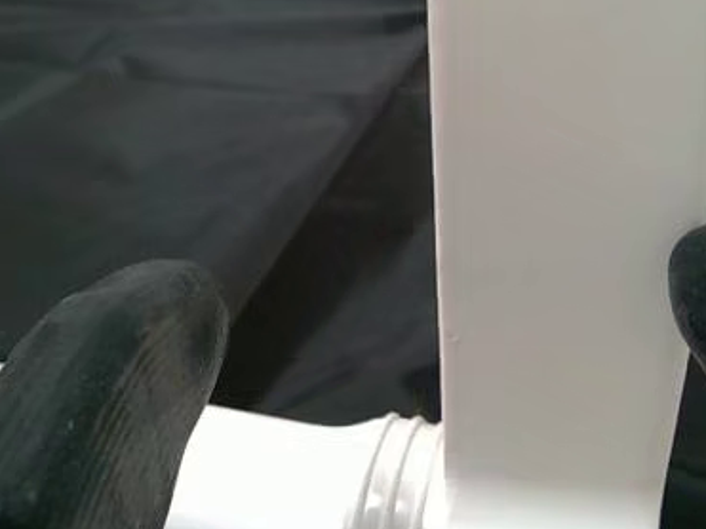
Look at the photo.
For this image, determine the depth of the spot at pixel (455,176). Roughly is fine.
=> 0.11 m
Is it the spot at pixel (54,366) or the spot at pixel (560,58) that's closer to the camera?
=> The spot at pixel (54,366)
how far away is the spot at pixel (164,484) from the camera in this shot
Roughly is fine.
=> 0.08 m
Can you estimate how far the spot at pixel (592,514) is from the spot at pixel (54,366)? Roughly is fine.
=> 0.10 m
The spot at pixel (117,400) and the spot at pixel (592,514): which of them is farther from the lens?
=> The spot at pixel (592,514)
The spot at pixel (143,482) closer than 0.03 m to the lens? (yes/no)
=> No
